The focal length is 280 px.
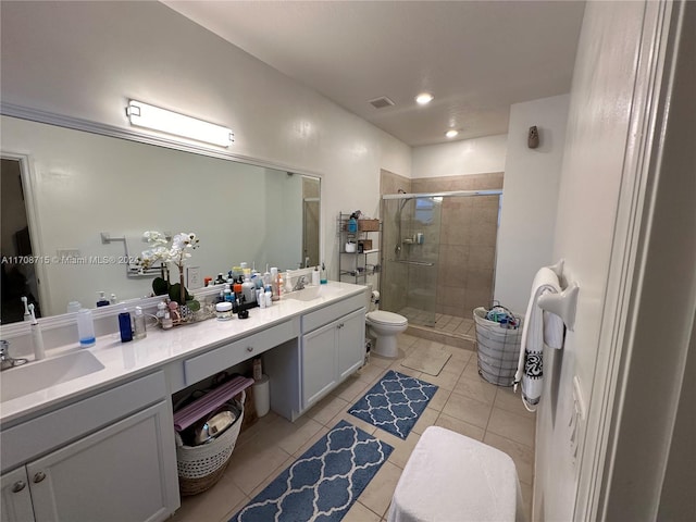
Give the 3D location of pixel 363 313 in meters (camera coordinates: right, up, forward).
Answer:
(0.14, -0.48, 2.55)

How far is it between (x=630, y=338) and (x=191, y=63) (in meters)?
2.24

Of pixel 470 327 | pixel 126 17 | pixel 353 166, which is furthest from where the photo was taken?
pixel 470 327

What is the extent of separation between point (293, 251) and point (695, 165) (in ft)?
7.86

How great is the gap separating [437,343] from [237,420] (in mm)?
2458

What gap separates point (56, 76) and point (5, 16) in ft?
0.69

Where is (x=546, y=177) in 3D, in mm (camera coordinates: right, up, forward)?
(1797, 753, 2562)

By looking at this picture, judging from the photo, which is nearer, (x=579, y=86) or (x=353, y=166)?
(x=579, y=86)

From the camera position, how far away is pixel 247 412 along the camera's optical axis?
1982 mm

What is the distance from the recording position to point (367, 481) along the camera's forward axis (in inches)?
63.2

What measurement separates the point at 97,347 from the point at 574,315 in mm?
1884

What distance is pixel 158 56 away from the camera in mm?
1539

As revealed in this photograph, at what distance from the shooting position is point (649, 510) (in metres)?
0.31

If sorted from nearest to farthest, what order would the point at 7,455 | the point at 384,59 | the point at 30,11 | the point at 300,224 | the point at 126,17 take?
the point at 7,455 → the point at 30,11 → the point at 126,17 → the point at 384,59 → the point at 300,224

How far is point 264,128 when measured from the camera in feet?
6.97

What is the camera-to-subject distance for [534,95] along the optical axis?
8.14 ft

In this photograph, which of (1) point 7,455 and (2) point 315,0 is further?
(2) point 315,0

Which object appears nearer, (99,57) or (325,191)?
(99,57)

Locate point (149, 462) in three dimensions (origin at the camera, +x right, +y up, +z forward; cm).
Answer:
(-86, -87, 122)

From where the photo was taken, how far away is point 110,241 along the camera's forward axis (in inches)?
57.3

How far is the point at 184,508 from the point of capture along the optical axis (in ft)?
4.71

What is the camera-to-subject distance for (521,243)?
276cm

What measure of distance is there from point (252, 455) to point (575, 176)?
2242 millimetres
